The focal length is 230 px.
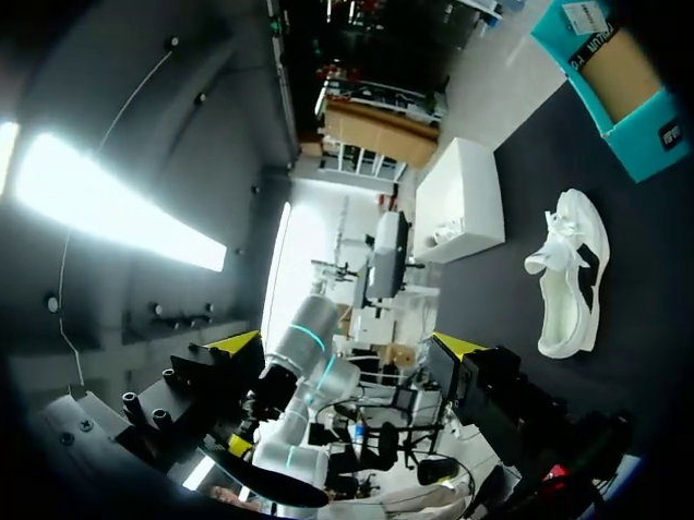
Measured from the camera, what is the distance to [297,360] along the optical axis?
15.52 inches

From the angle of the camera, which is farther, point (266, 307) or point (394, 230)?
point (266, 307)

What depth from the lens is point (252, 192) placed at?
475.7 centimetres

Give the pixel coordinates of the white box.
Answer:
(459, 204)

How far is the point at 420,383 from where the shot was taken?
1.864 m

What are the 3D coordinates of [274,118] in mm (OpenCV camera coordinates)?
(-1380, -2678, 3632)

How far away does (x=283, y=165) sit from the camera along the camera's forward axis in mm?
5146

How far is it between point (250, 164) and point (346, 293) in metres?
3.420

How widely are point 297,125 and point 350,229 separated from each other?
2698 millimetres

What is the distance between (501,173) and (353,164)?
5157 millimetres

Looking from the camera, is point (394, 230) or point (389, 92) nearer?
point (394, 230)

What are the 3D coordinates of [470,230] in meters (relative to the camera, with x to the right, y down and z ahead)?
(0.299, -0.070, 0.499)

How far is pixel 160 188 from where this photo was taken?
2025 millimetres

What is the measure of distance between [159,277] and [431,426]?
3471mm

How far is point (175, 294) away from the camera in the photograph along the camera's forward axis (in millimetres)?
2596

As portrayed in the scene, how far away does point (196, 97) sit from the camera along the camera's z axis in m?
2.020

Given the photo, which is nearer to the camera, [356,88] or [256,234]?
[356,88]

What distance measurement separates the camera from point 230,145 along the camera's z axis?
335.8cm
